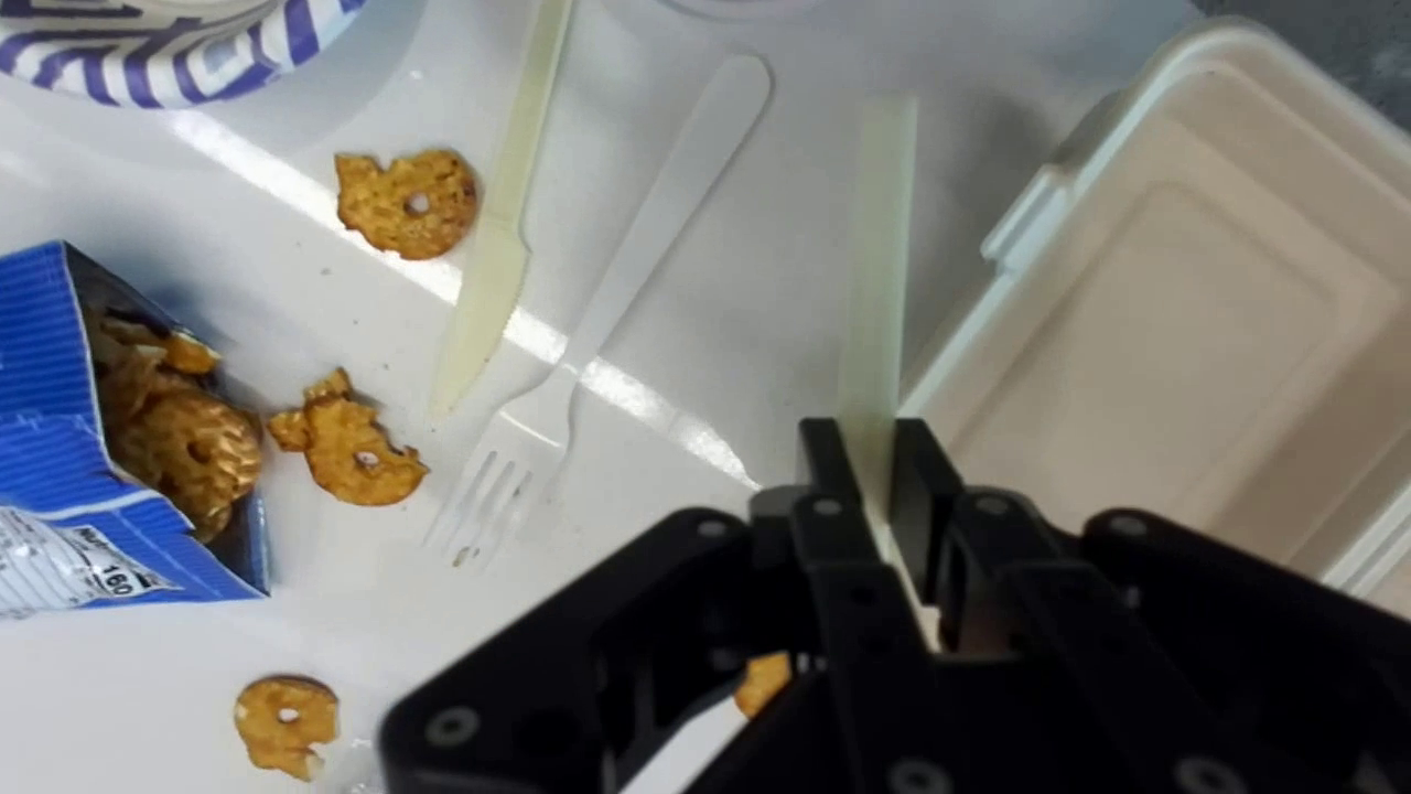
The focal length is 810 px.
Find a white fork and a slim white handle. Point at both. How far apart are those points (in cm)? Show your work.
White fork: at (512, 467), depth ≈ 26.8 cm
Slim white handle: at (728, 111), depth ≈ 24.1 cm
Offset across the image ≈ 12.9 cm
Depth offset = 26.8 - 24.1 = 2.7 cm
Distance = sqrt(offset across the image^2 + depth offset^2) = sqrt(12.9^2 + 2.7^2) = 13.2 cm
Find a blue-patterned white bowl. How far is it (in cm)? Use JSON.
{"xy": [139, 53], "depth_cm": 20.2}
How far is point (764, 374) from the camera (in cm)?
26.3
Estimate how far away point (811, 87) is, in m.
0.240
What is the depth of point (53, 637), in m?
0.281
